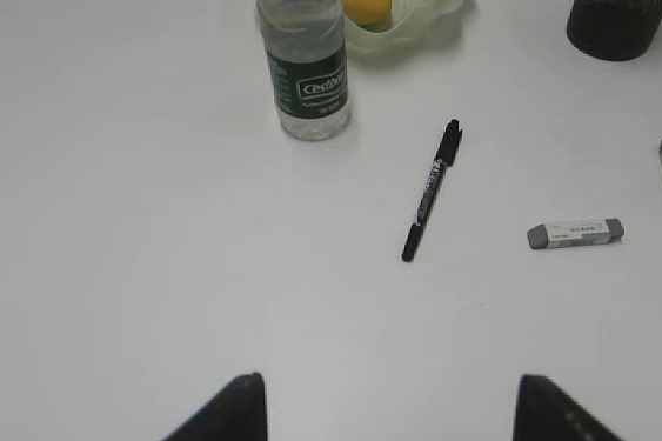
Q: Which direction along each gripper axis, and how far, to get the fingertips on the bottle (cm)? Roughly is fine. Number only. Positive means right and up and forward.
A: -5, +8, +32
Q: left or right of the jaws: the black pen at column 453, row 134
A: right
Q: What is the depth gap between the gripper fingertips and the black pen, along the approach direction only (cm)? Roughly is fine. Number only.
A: 37
